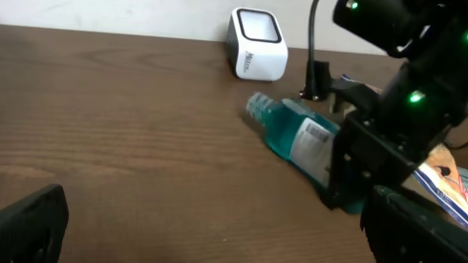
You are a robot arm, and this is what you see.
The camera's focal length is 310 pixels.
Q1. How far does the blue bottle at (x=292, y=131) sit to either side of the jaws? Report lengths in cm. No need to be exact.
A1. 9cm to the right, more or less.

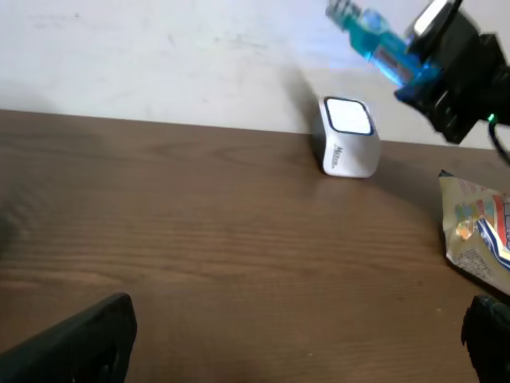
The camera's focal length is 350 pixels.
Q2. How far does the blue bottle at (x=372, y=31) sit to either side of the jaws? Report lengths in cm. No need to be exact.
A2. 8cm to the right, more or less.

